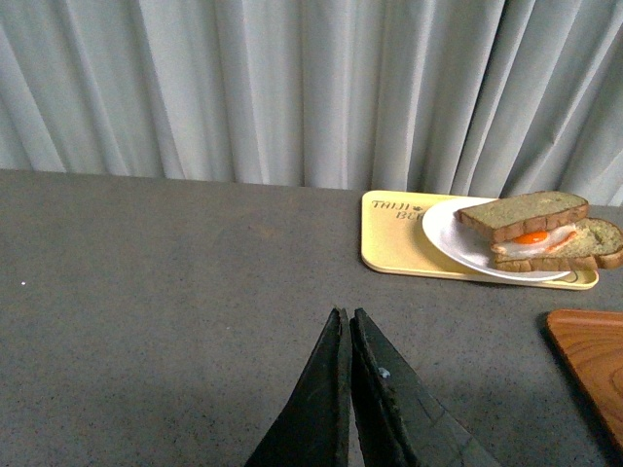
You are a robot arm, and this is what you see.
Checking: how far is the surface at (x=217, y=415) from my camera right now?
33.4 cm
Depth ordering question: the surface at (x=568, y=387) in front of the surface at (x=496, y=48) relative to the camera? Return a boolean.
true
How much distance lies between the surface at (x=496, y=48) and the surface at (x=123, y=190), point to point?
67.3 cm
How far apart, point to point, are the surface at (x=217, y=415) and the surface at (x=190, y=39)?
55.7 cm
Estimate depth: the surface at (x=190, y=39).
61.2 cm
